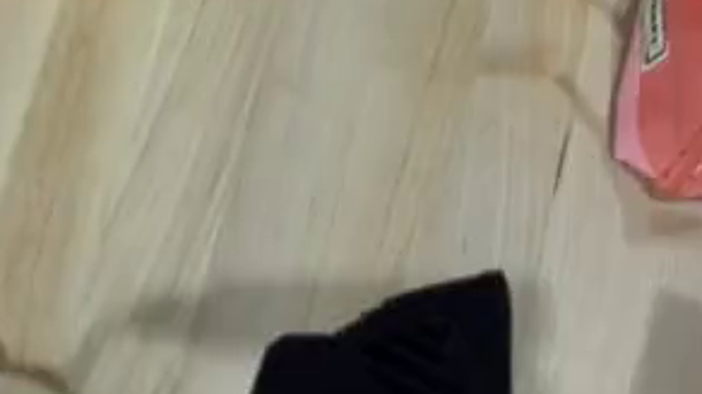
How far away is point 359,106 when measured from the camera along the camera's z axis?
0.40m

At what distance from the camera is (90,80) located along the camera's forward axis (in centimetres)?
40.7

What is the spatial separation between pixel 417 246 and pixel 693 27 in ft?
0.48

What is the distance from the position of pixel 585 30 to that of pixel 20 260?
263 millimetres

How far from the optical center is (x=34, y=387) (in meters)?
0.37

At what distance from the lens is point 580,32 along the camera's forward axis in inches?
15.59

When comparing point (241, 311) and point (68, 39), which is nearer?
point (241, 311)

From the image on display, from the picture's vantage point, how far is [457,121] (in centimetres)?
39.1

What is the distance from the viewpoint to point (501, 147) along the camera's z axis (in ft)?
1.27

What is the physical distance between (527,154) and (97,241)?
7.34 inches

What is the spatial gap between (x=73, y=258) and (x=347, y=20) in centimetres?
15.5

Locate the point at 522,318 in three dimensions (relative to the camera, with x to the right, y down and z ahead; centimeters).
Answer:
(7.4, 5.2, 36.9)

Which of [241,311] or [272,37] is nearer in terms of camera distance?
[241,311]

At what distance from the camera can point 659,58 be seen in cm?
34.6

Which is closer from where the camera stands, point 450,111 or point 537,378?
point 537,378

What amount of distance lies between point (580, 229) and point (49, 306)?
0.738ft

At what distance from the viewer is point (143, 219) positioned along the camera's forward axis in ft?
1.28

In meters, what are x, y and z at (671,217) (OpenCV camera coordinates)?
(0.143, 0.009, 0.374)

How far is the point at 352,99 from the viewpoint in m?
0.40

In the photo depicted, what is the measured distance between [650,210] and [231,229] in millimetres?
183

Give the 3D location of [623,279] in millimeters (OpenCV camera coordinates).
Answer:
(119, 36, 369)
